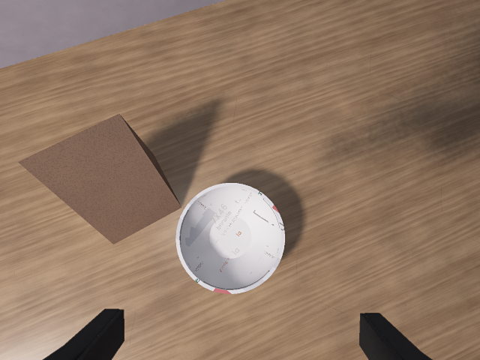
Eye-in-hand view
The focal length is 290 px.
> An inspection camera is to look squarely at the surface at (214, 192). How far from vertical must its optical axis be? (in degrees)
59
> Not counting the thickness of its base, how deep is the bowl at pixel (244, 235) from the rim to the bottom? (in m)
0.031
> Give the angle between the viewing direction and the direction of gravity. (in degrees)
12
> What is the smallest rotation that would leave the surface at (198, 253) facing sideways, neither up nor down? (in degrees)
44
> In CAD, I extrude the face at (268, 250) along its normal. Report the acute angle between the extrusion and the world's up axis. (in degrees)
49
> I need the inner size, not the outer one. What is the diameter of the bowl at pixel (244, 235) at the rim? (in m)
0.099
